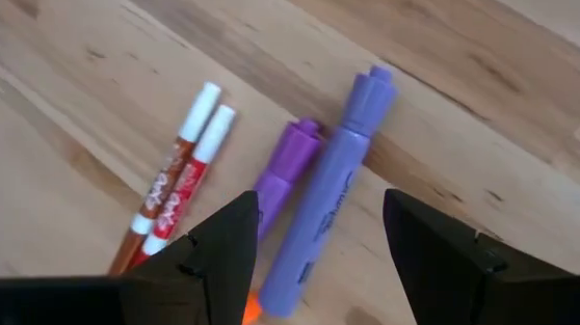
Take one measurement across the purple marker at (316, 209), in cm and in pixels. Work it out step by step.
Actual size: about 12.2 cm
Edge pixels: (268, 312), (384, 69)
Size in the image = sqrt((384 - 268)^2 + (312 - 69)^2) = 269 px
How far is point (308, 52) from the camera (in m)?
0.160
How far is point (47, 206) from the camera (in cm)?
21.1
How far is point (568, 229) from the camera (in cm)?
13.6
